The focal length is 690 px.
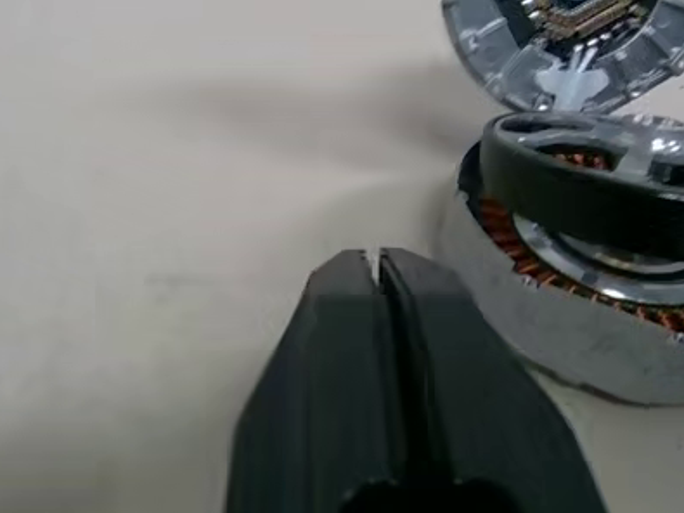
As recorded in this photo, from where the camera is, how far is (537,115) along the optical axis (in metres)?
0.199

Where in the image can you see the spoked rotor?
(657, 186)

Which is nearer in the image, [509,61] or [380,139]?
[509,61]

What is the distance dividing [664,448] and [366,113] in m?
0.156

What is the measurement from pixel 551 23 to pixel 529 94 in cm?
2.3

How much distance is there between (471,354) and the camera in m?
0.071

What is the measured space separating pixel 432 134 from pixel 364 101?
0.032m

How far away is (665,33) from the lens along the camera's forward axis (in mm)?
210

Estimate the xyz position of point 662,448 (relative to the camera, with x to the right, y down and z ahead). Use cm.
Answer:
(7.5, 4.5, 16.4)

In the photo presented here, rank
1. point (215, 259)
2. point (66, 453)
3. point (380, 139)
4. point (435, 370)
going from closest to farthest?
point (435, 370)
point (66, 453)
point (215, 259)
point (380, 139)

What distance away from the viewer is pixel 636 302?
16.2 cm

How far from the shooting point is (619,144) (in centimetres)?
18.5

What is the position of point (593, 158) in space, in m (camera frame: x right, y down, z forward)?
(0.067, -0.026, 0.184)

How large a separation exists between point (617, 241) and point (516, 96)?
0.074m

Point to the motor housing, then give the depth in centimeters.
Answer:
(627, 340), 16.3 centimeters

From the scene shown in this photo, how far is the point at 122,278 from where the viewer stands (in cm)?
18.5

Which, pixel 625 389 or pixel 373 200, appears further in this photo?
pixel 373 200

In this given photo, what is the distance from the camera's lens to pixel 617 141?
7.32 inches

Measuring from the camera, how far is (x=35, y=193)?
0.209 meters
